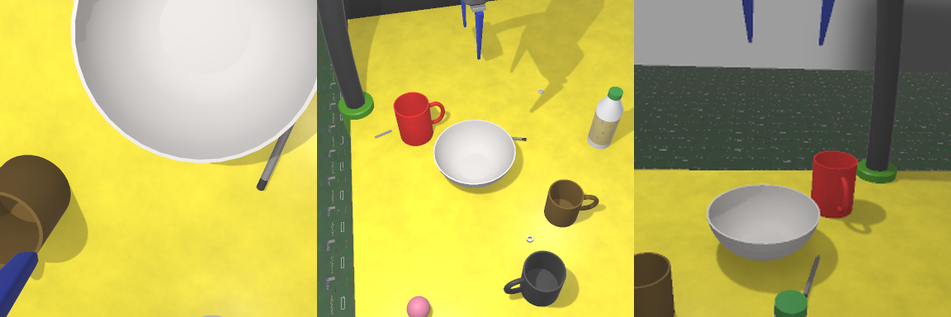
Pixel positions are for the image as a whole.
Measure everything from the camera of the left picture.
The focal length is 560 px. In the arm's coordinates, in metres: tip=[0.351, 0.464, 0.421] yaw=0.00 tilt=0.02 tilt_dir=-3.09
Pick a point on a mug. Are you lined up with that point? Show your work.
Mug: pixel (8, 219)
Going straight down, the gripper lands at: (236, 37)
Offset right in the picture ~ -0.212 m
Offset up in the picture ~ -0.167 m
Picture right, in the arm's axes = (cos(yaw), sin(yaw)) = (cos(0.00), sin(0.00)) = (1.000, 0.000)
Picture up, in the arm's axes = (-sin(yaw), cos(yaw)) = (0.000, 1.000)
Move = offset right * picture right + offset up * picture up = -0.212 * (1.000, 0.000) + (-0.167) * (0.000, 1.000) = (-0.212, -0.167) m
New position = tip + move = (0.351, 0.464) + (-0.212, -0.167) = (0.139, 0.297) m
Distance to move = sqrt((-0.212)**2 + (-0.167)**2) = 0.270 m
Lined up (within 0.02 m)? 0.270 >= 0.02, so no
